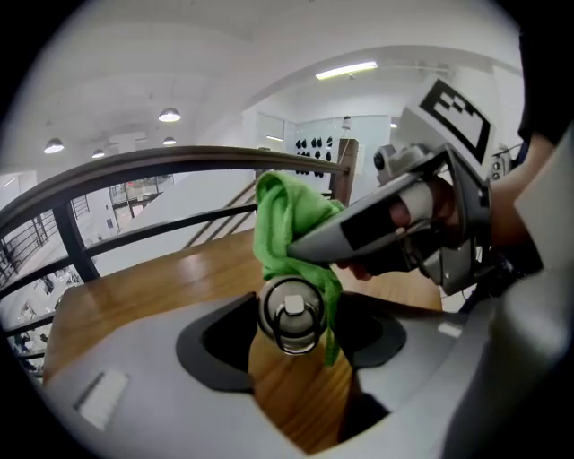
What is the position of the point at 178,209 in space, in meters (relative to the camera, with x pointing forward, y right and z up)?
(1.402, -1.379, 0.235)

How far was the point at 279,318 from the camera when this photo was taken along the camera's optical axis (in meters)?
0.088

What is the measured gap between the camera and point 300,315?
0.091 meters

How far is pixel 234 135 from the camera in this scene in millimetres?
2484

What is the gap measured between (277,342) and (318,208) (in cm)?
10.4

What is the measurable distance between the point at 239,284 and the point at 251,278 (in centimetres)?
2.8

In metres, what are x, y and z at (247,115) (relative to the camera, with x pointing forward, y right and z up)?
(2.217, -0.864, 2.319)

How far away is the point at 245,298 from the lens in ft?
0.310

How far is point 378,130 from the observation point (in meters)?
2.037

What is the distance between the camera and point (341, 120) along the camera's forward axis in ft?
8.005

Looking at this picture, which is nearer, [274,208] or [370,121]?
[274,208]

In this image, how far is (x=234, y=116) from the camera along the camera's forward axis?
2.232 m

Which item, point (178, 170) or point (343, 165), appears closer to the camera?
point (178, 170)

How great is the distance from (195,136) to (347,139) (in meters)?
4.854

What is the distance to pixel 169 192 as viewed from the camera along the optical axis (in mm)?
1280

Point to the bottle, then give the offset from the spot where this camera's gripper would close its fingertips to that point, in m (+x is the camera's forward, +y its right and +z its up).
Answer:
(290, 314), offset (-0.021, -0.007, -0.010)

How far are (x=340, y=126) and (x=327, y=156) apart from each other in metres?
0.752

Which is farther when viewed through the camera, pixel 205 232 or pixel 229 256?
pixel 205 232
